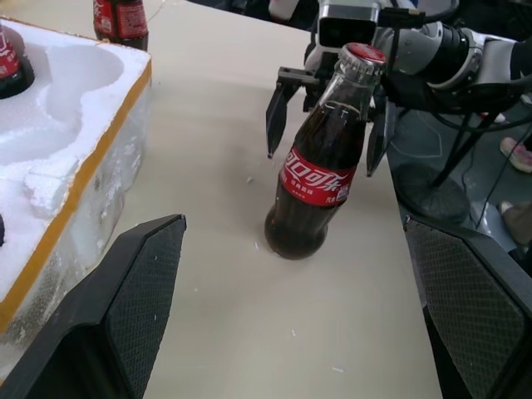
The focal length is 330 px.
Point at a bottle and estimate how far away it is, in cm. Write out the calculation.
Position in the image: (317, 174)
Opposite edges: (294, 141), (357, 162)
Size in pixels = √((357 − 294)² + (162 − 141)²) = 66 px
Real size ≈ 4.6 cm
Depth = focal length × real size ÷ size in pixels = 330 × 4.6 ÷ 66 = 23.0 cm
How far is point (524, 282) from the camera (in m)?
0.063
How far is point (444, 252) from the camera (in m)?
0.080
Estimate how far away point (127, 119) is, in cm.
25.4
